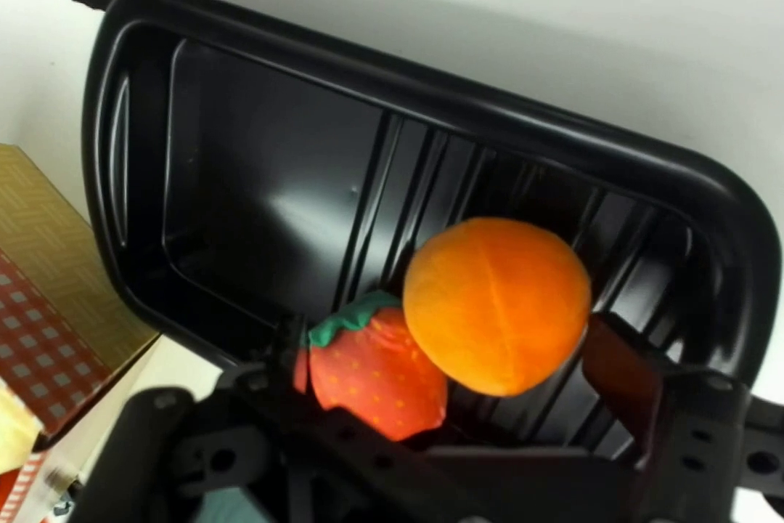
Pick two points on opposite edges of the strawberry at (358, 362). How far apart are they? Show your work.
True span ≈ 4.9 cm
Endpoints: (330, 316), (405, 439)
Apparent span = √((405 − 330)² + (439 − 316)²) = 144 px
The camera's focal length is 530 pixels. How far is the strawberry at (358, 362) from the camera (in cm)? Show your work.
Depth = focal length × true span ÷ apparent span = 530 × 4.9 ÷ 144 = 18.0 cm
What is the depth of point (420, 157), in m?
0.19
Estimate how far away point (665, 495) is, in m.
0.08
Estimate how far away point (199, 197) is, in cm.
25.0
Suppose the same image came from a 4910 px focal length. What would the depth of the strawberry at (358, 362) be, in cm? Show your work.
Depth = focal length × true span ÷ apparent span = 4910 × 4.9 ÷ 144 = 167.1 cm
